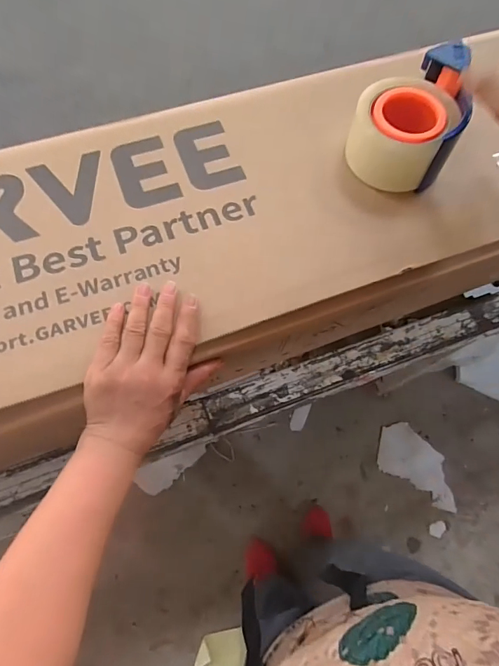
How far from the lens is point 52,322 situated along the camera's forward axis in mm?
373

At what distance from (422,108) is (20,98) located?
0.608 metres

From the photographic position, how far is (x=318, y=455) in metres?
1.303

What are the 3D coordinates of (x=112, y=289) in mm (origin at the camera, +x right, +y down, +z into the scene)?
(-131, -41, 390)

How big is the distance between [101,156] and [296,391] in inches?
14.51

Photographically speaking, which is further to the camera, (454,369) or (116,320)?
(454,369)

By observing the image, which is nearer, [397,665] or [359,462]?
[397,665]

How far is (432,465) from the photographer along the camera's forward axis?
131.2 centimetres

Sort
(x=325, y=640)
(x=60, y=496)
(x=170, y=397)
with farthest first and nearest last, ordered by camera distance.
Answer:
(x=170, y=397) > (x=60, y=496) > (x=325, y=640)

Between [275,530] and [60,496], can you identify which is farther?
[275,530]

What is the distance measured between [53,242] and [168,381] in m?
0.187

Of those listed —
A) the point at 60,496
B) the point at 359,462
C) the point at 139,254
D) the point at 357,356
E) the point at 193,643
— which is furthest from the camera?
the point at 359,462

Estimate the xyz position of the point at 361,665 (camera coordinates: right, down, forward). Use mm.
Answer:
(62, 183, 225)

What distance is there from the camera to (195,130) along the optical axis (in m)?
0.464

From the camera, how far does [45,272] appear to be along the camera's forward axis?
15.45 inches

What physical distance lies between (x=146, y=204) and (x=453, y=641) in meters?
0.424

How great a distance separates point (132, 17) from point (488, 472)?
1517mm

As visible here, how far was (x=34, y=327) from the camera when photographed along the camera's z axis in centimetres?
37.0

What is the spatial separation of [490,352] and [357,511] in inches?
27.55

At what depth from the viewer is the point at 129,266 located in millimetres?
400

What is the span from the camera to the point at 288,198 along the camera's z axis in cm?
43.3

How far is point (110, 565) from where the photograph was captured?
1171 millimetres

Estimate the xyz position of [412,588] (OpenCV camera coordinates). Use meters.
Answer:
(0.180, 0.283, 0.452)
